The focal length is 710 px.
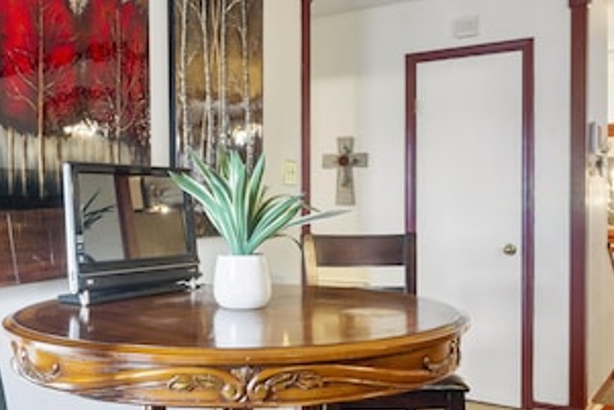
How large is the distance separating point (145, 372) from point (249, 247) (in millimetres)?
606

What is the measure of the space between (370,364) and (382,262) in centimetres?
143

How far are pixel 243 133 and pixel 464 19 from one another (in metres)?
1.76

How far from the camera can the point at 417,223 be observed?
455 centimetres

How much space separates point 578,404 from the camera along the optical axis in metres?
4.04

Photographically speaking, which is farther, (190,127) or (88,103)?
(190,127)

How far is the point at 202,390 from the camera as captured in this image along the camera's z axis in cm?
130

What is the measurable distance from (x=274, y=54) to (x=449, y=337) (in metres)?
2.34

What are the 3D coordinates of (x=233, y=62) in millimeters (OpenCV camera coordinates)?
(-340, -649, 3234)

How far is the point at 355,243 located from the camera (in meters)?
2.82

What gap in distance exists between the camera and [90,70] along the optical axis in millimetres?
2436

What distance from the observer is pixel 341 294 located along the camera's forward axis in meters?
2.16

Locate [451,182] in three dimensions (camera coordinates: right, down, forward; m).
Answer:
(0.84, -0.13, 4.44)

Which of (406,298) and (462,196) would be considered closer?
(406,298)

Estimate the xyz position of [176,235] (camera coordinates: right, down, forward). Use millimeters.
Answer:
(-418, 97, 2234)

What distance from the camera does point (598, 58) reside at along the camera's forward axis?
434 centimetres

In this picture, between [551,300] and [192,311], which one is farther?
[551,300]

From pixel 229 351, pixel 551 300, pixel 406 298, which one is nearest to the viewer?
pixel 229 351

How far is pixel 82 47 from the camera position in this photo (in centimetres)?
240

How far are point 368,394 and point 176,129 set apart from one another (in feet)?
5.78

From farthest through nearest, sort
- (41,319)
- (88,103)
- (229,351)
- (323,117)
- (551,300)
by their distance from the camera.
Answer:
(323,117) → (551,300) → (88,103) → (41,319) → (229,351)

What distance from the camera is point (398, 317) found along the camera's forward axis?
5.61 feet

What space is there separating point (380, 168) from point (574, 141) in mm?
1122
